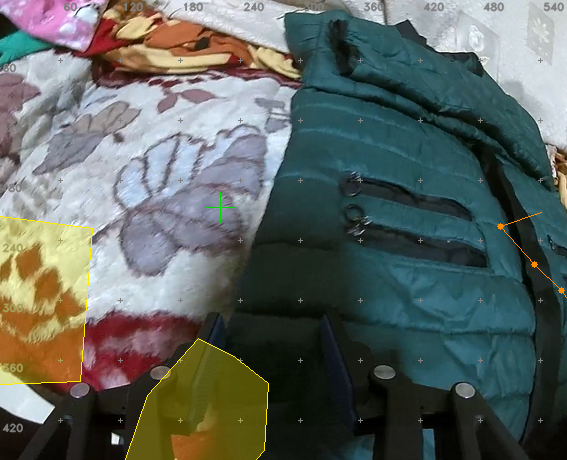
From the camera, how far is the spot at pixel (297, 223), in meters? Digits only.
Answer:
0.160
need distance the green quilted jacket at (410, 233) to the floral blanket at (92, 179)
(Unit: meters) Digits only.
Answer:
0.244
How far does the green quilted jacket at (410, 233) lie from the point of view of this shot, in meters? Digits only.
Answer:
0.167
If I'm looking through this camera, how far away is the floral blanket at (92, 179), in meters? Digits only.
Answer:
0.189
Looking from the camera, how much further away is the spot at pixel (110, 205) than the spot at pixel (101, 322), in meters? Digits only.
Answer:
0.044
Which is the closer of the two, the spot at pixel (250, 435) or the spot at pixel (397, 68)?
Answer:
spot at pixel (250, 435)
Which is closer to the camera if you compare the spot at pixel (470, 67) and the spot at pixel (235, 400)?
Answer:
spot at pixel (235, 400)
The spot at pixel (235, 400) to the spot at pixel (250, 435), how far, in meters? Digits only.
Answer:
0.020
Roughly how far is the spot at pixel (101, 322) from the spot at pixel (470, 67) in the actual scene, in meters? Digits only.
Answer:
0.592
